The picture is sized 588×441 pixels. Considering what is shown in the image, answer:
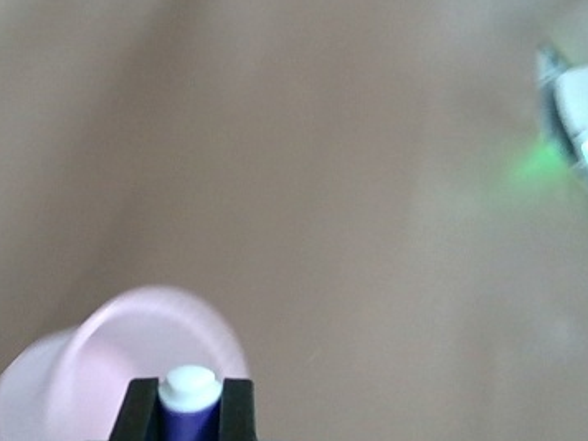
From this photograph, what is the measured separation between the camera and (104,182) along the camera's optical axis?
39.3 cm

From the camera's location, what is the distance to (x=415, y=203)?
24.13 inches

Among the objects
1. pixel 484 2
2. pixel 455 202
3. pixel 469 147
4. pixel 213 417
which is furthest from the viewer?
pixel 484 2

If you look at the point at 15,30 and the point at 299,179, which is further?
the point at 299,179

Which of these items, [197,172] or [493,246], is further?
[493,246]

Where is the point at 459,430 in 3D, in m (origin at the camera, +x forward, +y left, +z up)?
(0.551, -0.134, -0.171)

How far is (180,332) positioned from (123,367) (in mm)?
31

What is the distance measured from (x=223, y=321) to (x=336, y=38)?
1.051ft

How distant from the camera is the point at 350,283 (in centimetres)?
51.7

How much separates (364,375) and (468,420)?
0.123 m

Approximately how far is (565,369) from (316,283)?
350mm

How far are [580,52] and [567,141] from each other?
0.834 ft

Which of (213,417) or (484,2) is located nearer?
(213,417)

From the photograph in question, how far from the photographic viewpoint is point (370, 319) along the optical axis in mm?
520

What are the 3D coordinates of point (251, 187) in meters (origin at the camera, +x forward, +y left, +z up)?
(0.478, 0.032, 0.025)

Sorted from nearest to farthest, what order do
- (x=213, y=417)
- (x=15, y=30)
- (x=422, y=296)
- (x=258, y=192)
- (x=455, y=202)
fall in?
(x=213, y=417)
(x=15, y=30)
(x=258, y=192)
(x=422, y=296)
(x=455, y=202)

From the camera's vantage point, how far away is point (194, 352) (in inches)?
12.29

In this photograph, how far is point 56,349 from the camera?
33.3cm

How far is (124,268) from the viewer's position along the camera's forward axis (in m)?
0.385

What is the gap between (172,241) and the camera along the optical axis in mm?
415

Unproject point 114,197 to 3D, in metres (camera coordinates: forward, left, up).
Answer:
(0.395, 0.113, 0.015)

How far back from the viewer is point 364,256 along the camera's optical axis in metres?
0.539

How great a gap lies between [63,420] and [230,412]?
13.8 cm
